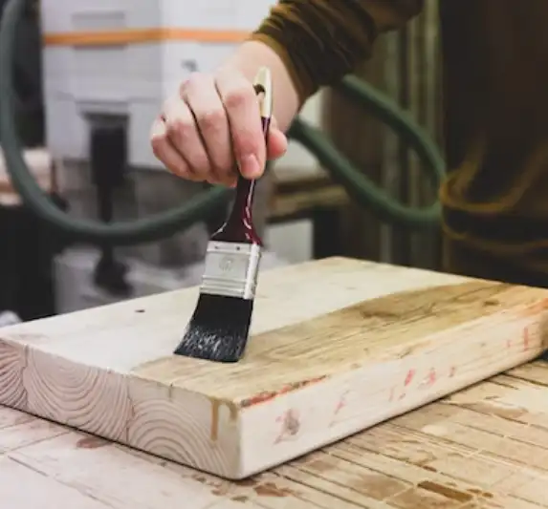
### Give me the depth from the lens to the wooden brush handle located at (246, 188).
Approx. 99.9 cm.

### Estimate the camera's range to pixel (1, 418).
Approx. 99.0 cm.

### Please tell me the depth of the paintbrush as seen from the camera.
Approx. 98.1 cm.

